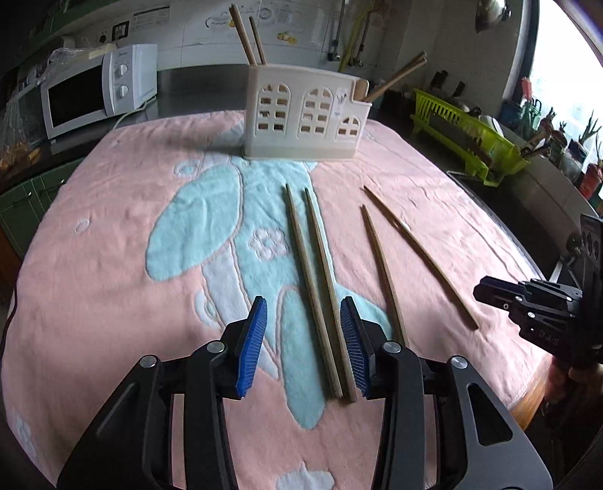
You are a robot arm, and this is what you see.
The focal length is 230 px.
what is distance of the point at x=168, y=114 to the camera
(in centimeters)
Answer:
around 50.0 cm
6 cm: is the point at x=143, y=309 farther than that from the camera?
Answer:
yes
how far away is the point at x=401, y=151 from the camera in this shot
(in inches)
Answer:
around 19.3 in
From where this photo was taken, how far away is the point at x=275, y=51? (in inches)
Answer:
around 31.3 in
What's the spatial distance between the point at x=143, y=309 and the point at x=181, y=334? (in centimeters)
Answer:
around 4.0 cm
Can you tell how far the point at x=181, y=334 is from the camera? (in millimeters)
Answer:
around 143 mm
